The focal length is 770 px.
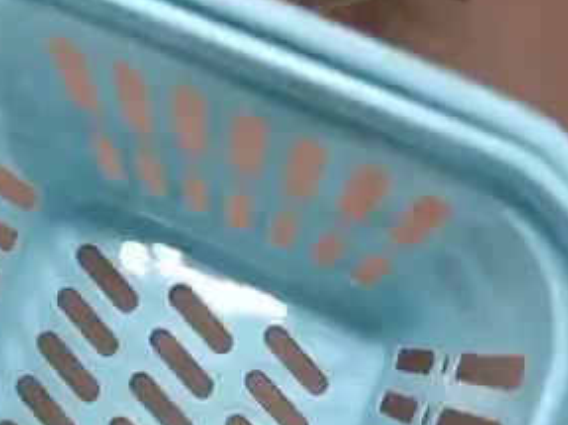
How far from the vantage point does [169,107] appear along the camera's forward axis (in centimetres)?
23.1

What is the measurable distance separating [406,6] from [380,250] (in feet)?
0.53

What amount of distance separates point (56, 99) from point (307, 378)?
167mm

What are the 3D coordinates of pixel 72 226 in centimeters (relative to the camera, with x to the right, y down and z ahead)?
(-9.8, 0.7, 35.0)

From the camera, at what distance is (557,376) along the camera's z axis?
0.618 feet

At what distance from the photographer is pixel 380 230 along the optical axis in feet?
0.83

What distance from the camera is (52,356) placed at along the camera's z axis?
0.34 meters

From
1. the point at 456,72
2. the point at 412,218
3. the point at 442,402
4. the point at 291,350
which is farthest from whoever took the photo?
the point at 456,72

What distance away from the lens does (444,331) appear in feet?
0.89

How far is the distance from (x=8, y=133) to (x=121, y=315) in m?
0.11

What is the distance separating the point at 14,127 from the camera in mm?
272

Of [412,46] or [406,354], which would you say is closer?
[406,354]

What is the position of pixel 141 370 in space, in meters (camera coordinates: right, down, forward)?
(-0.065, 0.072, 0.341)

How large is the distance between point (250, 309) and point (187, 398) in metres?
0.05

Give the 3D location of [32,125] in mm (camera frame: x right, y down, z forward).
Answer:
(-90, -31, 275)

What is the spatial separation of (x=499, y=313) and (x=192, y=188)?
130 millimetres

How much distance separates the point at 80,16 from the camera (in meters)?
0.20

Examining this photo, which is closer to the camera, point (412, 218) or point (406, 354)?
point (412, 218)

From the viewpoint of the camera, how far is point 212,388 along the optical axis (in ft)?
1.12

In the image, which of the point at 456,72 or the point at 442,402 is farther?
the point at 456,72

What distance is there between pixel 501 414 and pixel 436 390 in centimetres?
5.7

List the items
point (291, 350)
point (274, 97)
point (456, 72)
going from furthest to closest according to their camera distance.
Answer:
point (456, 72) > point (291, 350) > point (274, 97)

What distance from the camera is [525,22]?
15.09 inches
